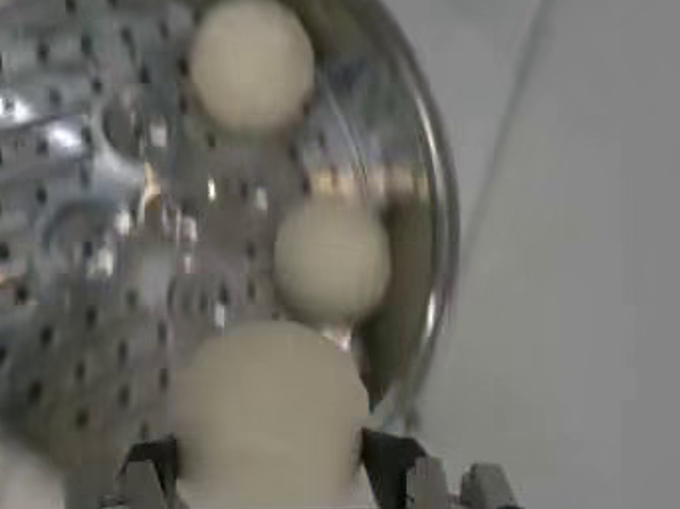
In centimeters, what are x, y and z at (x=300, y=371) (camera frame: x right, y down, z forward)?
(-1.4, 4.1, 22.7)

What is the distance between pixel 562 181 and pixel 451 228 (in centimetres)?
32.3

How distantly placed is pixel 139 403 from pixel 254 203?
13.6cm

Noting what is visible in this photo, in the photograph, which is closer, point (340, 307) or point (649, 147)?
point (340, 307)

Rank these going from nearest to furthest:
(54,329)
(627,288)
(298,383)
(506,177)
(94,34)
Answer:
(298,383) → (54,329) → (94,34) → (627,288) → (506,177)

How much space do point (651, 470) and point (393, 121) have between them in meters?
0.307

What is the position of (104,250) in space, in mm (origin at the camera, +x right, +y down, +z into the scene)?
(-126, -2, 336)

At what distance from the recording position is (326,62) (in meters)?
0.410

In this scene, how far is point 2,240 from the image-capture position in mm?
305

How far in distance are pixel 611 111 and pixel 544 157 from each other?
72 mm

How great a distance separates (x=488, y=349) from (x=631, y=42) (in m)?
0.347

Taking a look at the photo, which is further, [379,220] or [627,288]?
[627,288]

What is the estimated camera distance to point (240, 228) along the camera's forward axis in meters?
0.385

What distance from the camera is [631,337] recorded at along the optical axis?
0.547 meters

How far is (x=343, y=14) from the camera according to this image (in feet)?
1.259

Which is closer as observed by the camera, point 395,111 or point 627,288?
point 395,111

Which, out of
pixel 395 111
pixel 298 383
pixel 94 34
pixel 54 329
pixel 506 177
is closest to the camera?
pixel 298 383

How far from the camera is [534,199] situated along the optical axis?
694 mm

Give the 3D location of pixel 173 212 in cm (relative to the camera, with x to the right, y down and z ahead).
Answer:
(-9.4, -2.4, 36.3)

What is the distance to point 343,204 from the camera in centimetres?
40.0

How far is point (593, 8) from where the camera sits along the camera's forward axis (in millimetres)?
786

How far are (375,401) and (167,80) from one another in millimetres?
216

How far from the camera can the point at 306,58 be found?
0.382 metres
